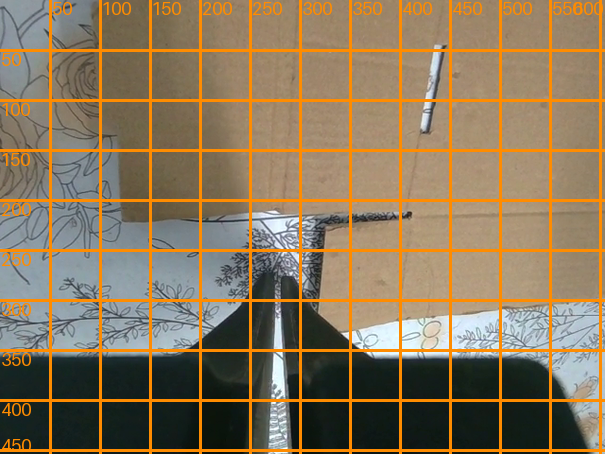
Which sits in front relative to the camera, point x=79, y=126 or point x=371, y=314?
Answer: point x=79, y=126
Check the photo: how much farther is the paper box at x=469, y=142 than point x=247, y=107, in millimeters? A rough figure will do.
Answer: 34 mm
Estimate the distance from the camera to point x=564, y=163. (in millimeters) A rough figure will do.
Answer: 180 mm
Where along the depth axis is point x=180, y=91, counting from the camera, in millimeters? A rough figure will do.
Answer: 117 mm
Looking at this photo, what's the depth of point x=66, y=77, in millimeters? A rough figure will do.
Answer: 109 mm
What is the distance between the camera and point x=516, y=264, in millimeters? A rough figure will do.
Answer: 190 mm
